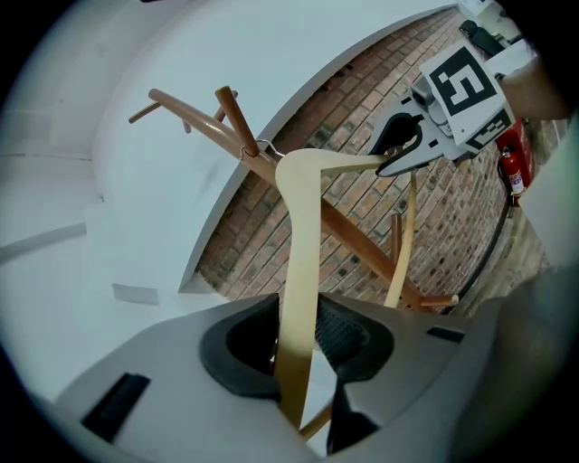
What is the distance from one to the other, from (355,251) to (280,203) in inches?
14.40

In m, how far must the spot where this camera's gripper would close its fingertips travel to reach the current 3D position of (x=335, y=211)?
0.114

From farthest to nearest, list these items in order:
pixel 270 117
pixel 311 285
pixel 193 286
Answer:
pixel 193 286, pixel 270 117, pixel 311 285

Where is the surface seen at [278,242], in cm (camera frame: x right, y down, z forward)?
(-5.0, 5.1, 53.4)

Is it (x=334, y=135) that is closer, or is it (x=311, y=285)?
(x=311, y=285)

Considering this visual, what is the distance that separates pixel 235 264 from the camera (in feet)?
1.918

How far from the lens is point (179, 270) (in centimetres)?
47.0

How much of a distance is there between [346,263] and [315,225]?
1.568 ft

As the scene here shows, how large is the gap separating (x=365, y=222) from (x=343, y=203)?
0.115m

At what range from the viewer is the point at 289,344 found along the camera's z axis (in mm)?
67

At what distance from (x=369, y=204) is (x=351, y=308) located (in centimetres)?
48.9

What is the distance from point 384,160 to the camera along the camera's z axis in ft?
0.555

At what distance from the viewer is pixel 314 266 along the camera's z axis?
0.091m

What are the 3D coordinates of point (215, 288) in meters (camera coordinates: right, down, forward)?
(-0.400, 0.315, 0.642)

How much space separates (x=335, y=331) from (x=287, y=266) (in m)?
0.497

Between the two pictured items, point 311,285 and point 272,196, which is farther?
point 272,196

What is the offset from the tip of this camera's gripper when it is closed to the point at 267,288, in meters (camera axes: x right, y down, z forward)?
(-0.115, 0.217, 0.479)

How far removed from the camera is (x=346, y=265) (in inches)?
20.25

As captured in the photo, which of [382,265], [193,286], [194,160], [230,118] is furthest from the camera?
[193,286]

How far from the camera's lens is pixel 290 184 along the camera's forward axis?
0.120 m

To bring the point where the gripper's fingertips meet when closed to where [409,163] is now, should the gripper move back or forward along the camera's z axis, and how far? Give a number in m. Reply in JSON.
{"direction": "forward", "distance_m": 0.020}

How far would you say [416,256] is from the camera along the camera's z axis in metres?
0.469

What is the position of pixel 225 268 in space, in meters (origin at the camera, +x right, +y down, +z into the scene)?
(-0.308, 0.181, 0.598)

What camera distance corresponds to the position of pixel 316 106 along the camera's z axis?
0.402 metres

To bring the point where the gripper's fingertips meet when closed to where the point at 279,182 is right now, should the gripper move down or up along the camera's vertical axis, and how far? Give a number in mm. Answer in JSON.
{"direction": "up", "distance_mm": 98}

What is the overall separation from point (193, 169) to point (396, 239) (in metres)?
0.553

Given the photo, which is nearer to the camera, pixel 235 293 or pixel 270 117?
pixel 270 117
